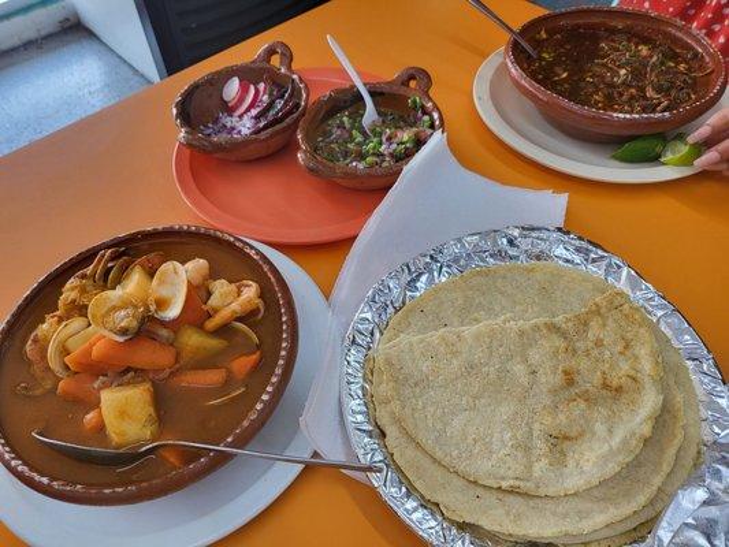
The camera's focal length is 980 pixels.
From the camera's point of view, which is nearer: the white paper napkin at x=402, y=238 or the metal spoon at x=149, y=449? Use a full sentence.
Comparing the white paper napkin at x=402, y=238 with the metal spoon at x=149, y=449, the nearer to the camera is the metal spoon.

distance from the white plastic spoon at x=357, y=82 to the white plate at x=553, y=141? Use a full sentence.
The distance of the white plastic spoon at x=357, y=82 from the white plate at x=553, y=141 is about 156 mm.

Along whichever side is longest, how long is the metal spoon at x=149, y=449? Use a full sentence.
The overall length of the metal spoon at x=149, y=449 works out to 196 mm.

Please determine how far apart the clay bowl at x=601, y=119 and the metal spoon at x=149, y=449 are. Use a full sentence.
distance from the clay bowl at x=601, y=119 to the metal spoon at x=149, y=449 is roughly 389 mm

